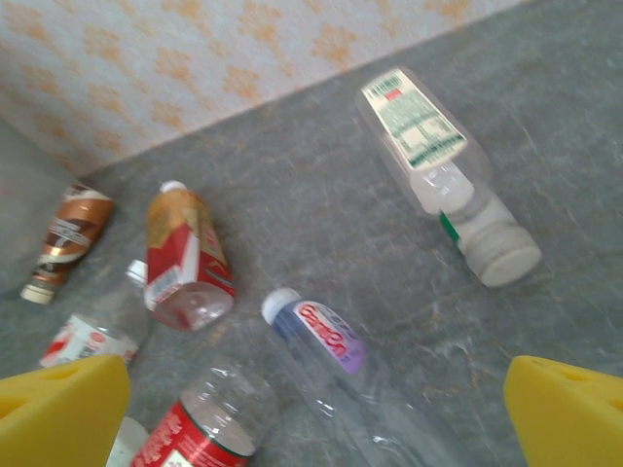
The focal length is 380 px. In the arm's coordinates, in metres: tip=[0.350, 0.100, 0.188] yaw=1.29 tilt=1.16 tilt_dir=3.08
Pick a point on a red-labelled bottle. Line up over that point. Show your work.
Red-labelled bottle: pixel (205, 429)
Spot straight below the gripper: (454, 457)
Offset right in the image: about -0.138 m
Offset up in the image: about 0.016 m
Image right, in the arm's axes = (cos(yaw), sin(yaw)) = (cos(1.29), sin(1.29)) = (0.277, 0.961)
Image up, in the arm's axes = (-sin(yaw), cos(yaw)) = (-0.961, 0.277)
Move = offset right * image right + offset up * image up = -0.138 * (0.277, 0.961) + 0.016 * (-0.961, 0.277) = (-0.054, -0.128) m
New position = tip + move = (0.350, 0.100) + (-0.054, -0.128) = (0.296, -0.028) m
Distance to move = sqrt((-0.054)^2 + (-0.128)^2) = 0.139 m
Lined up before moving (within 0.02 m)? 0.139 >= 0.02, so no
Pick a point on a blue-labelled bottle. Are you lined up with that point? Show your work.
Blue-labelled bottle: pixel (326, 336)
Spot straight below the gripper: (454, 457)
Offset right in the image: about -0.055 m
Offset up in the image: about 0.063 m
Image right, in the arm's axes = (cos(yaw), sin(yaw)) = (cos(1.29), sin(1.29)) = (0.277, 0.961)
Image up, in the arm's axes = (-sin(yaw), cos(yaw)) = (-0.961, 0.277)
Move = offset right * image right + offset up * image up = -0.055 * (0.277, 0.961) + 0.063 * (-0.961, 0.277) = (-0.076, -0.035) m
New position = tip + move = (0.350, 0.100) + (-0.076, -0.035) = (0.274, 0.065) m
Distance to move = sqrt((-0.076)^2 + (-0.035)^2) = 0.084 m
Lined up (within 0.02 m)? 0.084 >= 0.02, so no
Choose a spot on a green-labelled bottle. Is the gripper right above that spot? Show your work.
Green-labelled bottle: pixel (437, 165)
Spot straight below the gripper: (454, 457)
Offset right in the image: about 0.036 m, after correcting for the viewing angle (in raw pixels, the point is left of the landing spot)
Offset up in the image: about 0.164 m
Image right, in the arm's axes = (cos(yaw), sin(yaw)) = (cos(1.29), sin(1.29)) = (0.277, 0.961)
Image up, in the arm's axes = (-sin(yaw), cos(yaw)) = (-0.961, 0.277)
Move = offset right * image right + offset up * image up = 0.036 * (0.277, 0.961) + 0.164 * (-0.961, 0.277) = (-0.148, 0.080) m
New position = tip + move = (0.350, 0.100) + (-0.148, 0.080) = (0.202, 0.180) m
Distance to move = sqrt((-0.148)^2 + 0.080^2) = 0.168 m
Lined up (within 0.02 m)? 0.168 >= 0.02, so no
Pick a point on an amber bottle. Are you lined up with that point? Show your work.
Amber bottle: pixel (186, 259)
Spot straight below the gripper: (454, 457)
Offset right in the image: about -0.180 m
Offset up in the image: about 0.150 m
Image right, in the arm's axes = (cos(yaw), sin(yaw)) = (cos(1.29), sin(1.29)) = (0.277, 0.961)
Image up, in the arm's axes = (-sin(yaw), cos(yaw)) = (-0.961, 0.277)
Move = offset right * image right + offset up * image up = -0.180 * (0.277, 0.961) + 0.150 * (-0.961, 0.277) = (-0.194, -0.131) m
New position = tip + move = (0.350, 0.100) + (-0.194, -0.131) = (0.156, -0.031) m
Distance to move = sqrt((-0.194)^2 + (-0.131)^2) = 0.234 m
Lined up (within 0.02 m)? 0.234 >= 0.02, so no
